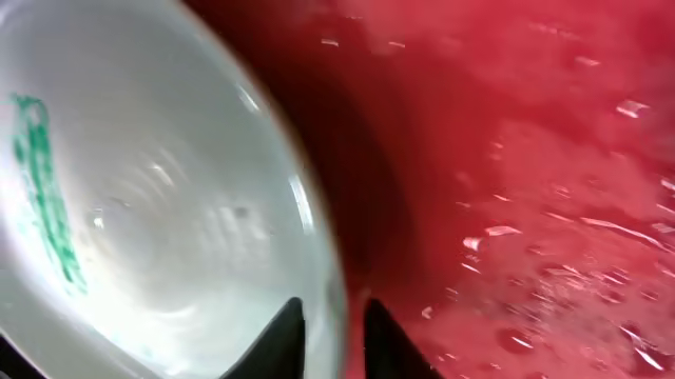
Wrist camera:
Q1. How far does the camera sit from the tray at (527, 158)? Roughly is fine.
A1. About 7 centimeters

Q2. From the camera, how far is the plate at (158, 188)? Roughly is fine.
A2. About 11 centimeters

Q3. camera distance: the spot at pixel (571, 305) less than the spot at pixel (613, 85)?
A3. Nope

